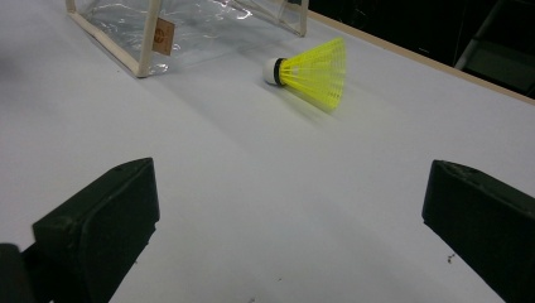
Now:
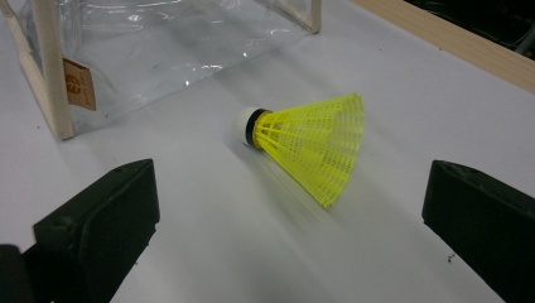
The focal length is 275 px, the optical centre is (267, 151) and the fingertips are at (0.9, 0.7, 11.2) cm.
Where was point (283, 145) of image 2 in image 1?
[300, 76]
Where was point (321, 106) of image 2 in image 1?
[321, 48]
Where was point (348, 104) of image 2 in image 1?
[338, 44]
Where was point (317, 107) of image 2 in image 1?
[319, 50]
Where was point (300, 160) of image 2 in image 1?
[312, 82]
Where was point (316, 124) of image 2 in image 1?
[320, 59]
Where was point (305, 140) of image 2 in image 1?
[315, 70]
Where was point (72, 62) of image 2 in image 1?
[163, 20]
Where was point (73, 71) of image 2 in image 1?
[163, 25]
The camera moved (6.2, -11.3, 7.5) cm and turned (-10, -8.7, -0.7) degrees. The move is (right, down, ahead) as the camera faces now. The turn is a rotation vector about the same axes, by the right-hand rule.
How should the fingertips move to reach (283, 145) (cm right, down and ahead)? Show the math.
Same point in image 1: (300, 76)
Lens distortion: small
Corrected for the turn = (300, 76) rotated by (10, 8.7, 0.7) degrees = (349, 18)
Shift in y = 18 − 145 = -127 px
Pixels from centre = 18 − 151 = -133 px
Depth = (focal length × move down − pixels from centre × move ahead) / shift = (275 × (-11.3) − (-133) × 7.5) / (-127) = (-3107.5 − (-997.5)) / (-127) = -2110 / (-127) = 16.6 cm
Right of the camera = (x − centre x) × depth / focal length = (283 − 267) × 16.6 / 275 = 1.0 cm
Down from the camera = (y − centre y) × depth / focal length = (145 − 151) × 16.6 / 275 = -0.4 cm
From the fingertips = (right, down, depth) − fingertips = (1.0, -0.4, 16.6) − (0.9, 0.7, 11.2) = (0.1, -1.1, 5.4) cm
Is that point where the fingertips would close? no
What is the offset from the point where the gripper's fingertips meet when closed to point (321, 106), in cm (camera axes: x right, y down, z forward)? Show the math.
Same point in image 1: (321, 48)
Lens distortion: small
Corrected for the turn = (321, 48) rotated by (10, 8.7, 0.7) degrees = (375, -17)
Shift in y = -17 − 106 = -123 px
Pixels from centre = -17 − 151 = -168 px
Depth = (focal length × move down − pixels from centre × move ahead) / shift = (275 × (-11.3) − (-168) × 7.5) / (-123) = (-3107.5 − (-1260)) / (-123) = -1847.5 / (-123) = 15.0 cm
Right of the camera = (x − centre x) × depth / focal length = (321 − 267) × 15.0 / 275 = 2.9 cm
Down from the camera = (y − centre y) × depth / focal length = (106 − 151) × 15.0 / 275 = -2.5 cm
From the fingertips = (right, down, depth) − fingertips = (2.9, -2.5, 15.0) − (0.9, 0.7, 11.2) = (2.0, -3.2, 3.8) cm
Is that point where the fingertips would close? no
